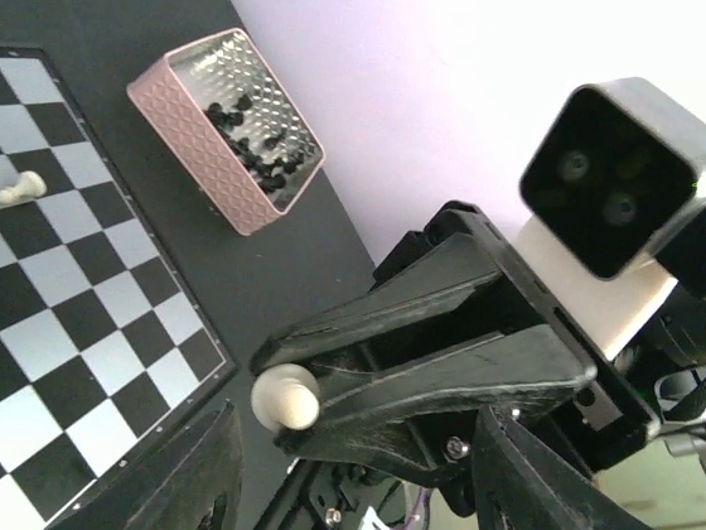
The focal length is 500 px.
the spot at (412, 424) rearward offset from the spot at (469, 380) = 3 centimeters
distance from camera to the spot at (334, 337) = 12 centimeters
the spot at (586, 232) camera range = 14 centimeters
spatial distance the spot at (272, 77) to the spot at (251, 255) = 22 centimeters
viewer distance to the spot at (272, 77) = 57 centimeters
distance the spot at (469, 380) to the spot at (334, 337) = 4 centimeters
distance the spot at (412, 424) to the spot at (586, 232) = 8 centimeters
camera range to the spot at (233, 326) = 43 centimeters
